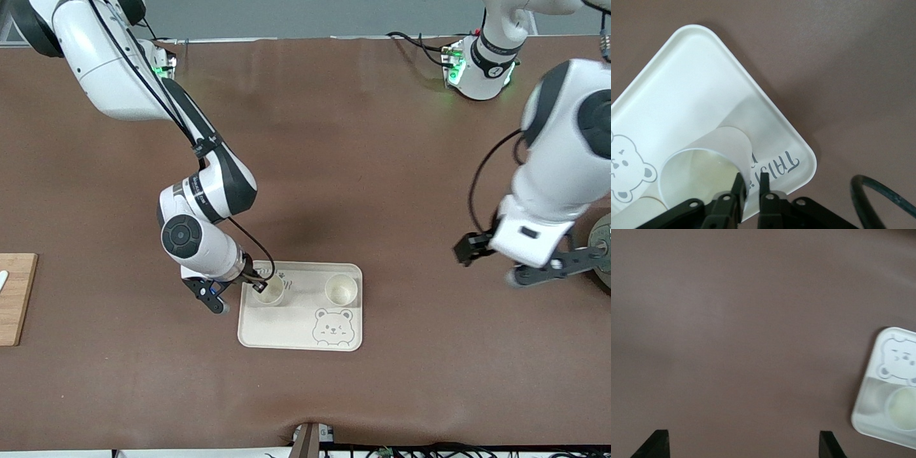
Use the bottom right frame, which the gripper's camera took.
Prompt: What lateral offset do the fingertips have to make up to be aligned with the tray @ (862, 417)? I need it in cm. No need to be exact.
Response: Right 21 cm.

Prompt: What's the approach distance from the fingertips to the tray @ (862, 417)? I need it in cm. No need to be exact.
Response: 33 cm.

